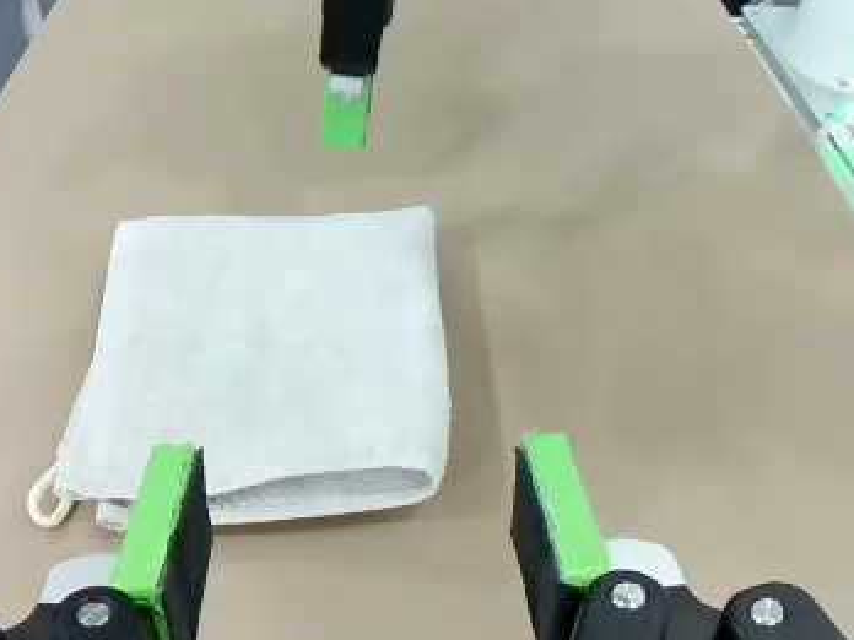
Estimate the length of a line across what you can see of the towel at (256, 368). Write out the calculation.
True span ≈ 18.2 cm
Opposite edges: (88, 373), (446, 363)
Span in the image = sqrt((446 - 88)^2 + (373 - 363)^2) = 358 px
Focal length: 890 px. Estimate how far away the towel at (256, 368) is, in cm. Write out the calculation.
Distance from the camera = focal length * true span / span in the image = 890 * 18.2 / 358 = 45.2 cm
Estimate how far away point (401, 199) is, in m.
0.533
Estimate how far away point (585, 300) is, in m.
0.458
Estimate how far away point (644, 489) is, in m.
0.370
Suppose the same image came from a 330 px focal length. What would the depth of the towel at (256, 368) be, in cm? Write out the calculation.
Distance from the camera = focal length * true span / span in the image = 330 * 18.2 / 358 = 16.8 cm
